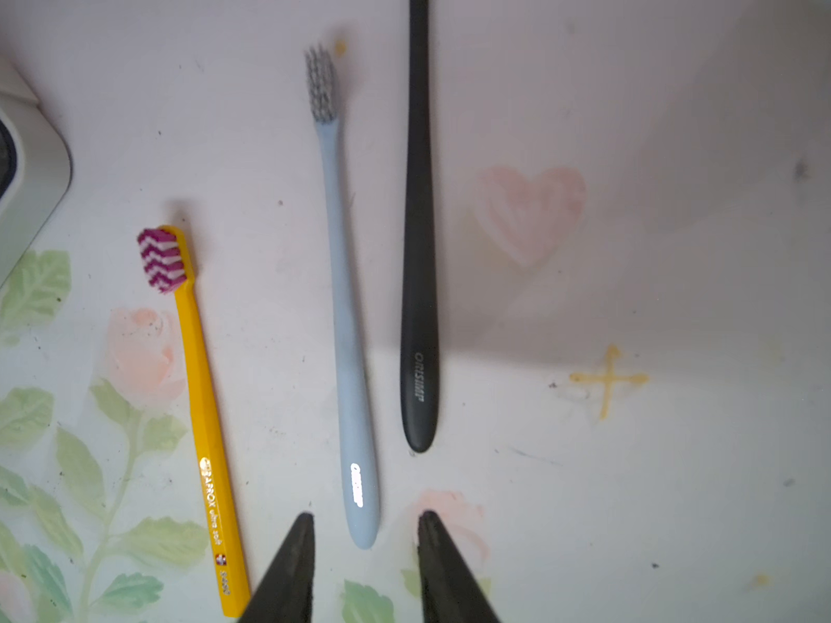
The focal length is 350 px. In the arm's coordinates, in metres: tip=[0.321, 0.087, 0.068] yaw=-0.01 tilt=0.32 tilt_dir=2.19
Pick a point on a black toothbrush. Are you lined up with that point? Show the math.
Black toothbrush: at (421, 344)
Where the gripper would land: (394, 423)
Error right in the image ≈ 0.012 m
Error up in the image ≈ 0.035 m
Image right, in the arm's axes = (cos(yaw), sin(yaw)) = (cos(-0.01), sin(-0.01)) = (1.000, -0.010)
Image up, in the arm's axes = (-sin(yaw), cos(yaw)) = (0.010, 1.000)
Move = error right × image right + error up × image up = 0.012 × (1.000, -0.010) + 0.035 × (0.010, 1.000) = (0.012, 0.035) m
Goal = tip + move = (0.321, 0.087) + (0.012, 0.035) = (0.333, 0.122) m
Distance to move = √(0.012² + 0.035²) = 0.037 m
Lined up (within 0.02 m)? 0.037 ≥ 0.02, so no
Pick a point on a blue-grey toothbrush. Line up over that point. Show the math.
Blue-grey toothbrush: at (358, 470)
Where the gripper would land: (394, 423)
Error right in the image ≈ -0.014 m
Error up in the image ≈ -0.021 m
Image right, in the arm's axes = (cos(yaw), sin(yaw)) = (cos(-0.01), sin(-0.01)) = (1.000, -0.010)
Image up, in the arm's axes = (-sin(yaw), cos(yaw)) = (0.010, 1.000)
Move = error right × image right + error up × image up = -0.014 × (1.000, -0.010) + (-0.021) × (0.010, 1.000) = (-0.014, -0.021) m
Goal = tip + move = (0.321, 0.087) + (-0.014, -0.021) = (0.307, 0.066) m
Distance to move = √((-0.014)² + (-0.021)²) = 0.025 m
Already lined up (within 0.02 m)? 0.025 ≥ 0.02, so no
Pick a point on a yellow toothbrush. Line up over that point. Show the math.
Yellow toothbrush: at (160, 242)
Where the gripper would land: (394, 423)
Error right in the image ≈ -0.090 m
Error up in the image ≈ 0.071 m
Image right, in the arm's axes = (cos(yaw), sin(yaw)) = (cos(-0.01), sin(-0.01)) = (1.000, -0.010)
Image up, in the arm's axes = (-sin(yaw), cos(yaw)) = (0.010, 1.000)
Move = error right × image right + error up × image up = -0.090 × (1.000, -0.010) + 0.071 × (0.010, 1.000) = (-0.089, 0.072) m
Goal = tip + move = (0.321, 0.087) + (-0.089, 0.072) = (0.232, 0.159) m
Distance to move = √((-0.089)² + 0.072²) = 0.114 m
Already lined up (within 0.02 m)? 0.114 ≥ 0.02, so no
